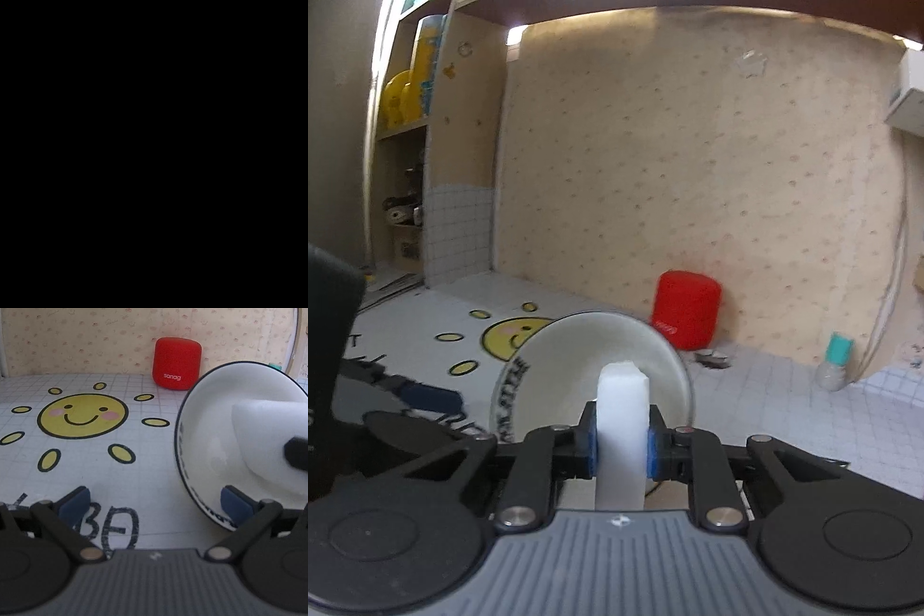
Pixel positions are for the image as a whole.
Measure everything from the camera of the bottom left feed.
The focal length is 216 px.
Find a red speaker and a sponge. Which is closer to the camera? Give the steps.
Red speaker: pixel (176, 364), depth ≈ 31.4 cm
Sponge: pixel (296, 429), depth ≈ 10.3 cm
Comparison: 10.3 < 31.4
Closer: sponge
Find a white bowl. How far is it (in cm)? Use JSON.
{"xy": [212, 424], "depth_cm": 14.4}
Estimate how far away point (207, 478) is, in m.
0.133
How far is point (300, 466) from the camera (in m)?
0.099
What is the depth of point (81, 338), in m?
0.347
